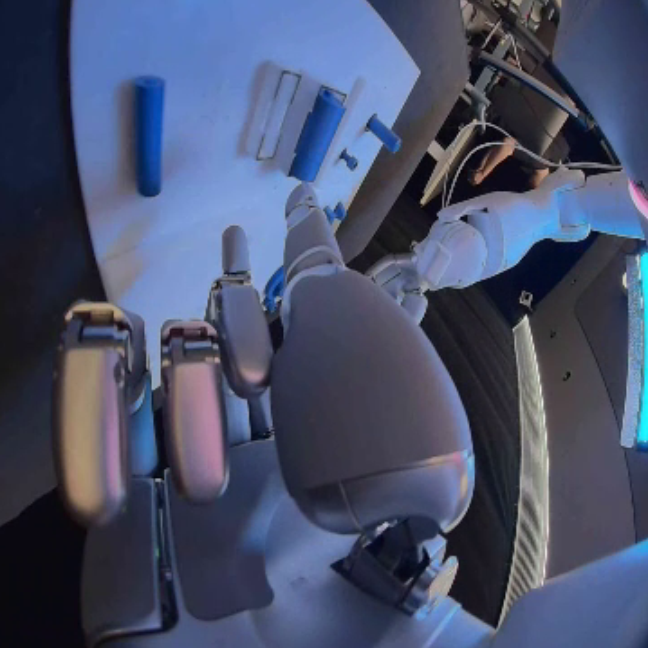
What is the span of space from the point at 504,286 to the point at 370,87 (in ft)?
10.028

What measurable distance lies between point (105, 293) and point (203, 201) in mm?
91

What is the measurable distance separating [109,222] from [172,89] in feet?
0.235

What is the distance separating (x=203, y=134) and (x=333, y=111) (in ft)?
0.305

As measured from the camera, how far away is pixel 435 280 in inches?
14.76

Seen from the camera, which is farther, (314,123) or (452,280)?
(452,280)

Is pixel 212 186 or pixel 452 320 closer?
pixel 212 186

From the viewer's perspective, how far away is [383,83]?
0.222 m

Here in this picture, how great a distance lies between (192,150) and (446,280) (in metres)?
0.381

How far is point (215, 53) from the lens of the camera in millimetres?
85

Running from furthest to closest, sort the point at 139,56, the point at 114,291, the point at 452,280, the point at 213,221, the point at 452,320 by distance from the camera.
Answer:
the point at 452,320, the point at 452,280, the point at 213,221, the point at 114,291, the point at 139,56

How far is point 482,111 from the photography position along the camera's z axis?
0.917 m

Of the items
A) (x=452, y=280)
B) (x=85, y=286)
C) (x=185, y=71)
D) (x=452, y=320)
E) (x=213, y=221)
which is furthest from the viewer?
(x=452, y=320)

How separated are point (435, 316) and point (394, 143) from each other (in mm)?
1472

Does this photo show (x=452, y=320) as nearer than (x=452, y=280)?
No

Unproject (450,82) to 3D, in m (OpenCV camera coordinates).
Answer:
(0.295, -0.406, 0.390)

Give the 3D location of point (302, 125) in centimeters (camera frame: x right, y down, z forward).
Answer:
(-1.3, -11.9, 15.7)

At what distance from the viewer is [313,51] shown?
12.9 cm

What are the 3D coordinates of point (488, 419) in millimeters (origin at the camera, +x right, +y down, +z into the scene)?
(1128, 534, 1444)

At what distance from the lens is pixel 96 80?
0.049 metres

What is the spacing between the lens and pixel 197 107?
0.327 feet

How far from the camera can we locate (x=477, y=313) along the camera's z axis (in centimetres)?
204.7

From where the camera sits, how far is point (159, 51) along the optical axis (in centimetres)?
6.3
